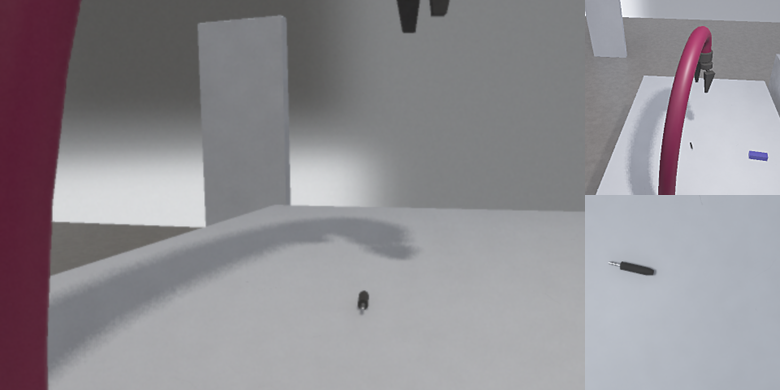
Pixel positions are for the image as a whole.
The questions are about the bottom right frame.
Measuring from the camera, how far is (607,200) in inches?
14.34

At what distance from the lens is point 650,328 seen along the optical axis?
36.0 centimetres

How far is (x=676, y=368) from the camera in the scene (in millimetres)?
358

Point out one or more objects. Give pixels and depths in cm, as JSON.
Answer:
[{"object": "plug", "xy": [633, 268], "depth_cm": 35.3}]

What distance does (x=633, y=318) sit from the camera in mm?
362

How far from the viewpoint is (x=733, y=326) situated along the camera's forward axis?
35.1 cm

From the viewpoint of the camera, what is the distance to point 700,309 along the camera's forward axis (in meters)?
0.355

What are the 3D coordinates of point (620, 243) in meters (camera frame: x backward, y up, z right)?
(-0.363, 0.053, -0.067)

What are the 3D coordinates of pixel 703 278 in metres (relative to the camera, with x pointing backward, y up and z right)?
(-0.354, 0.016, 0.023)

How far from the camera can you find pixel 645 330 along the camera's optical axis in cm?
36.1

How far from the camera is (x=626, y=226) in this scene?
362mm
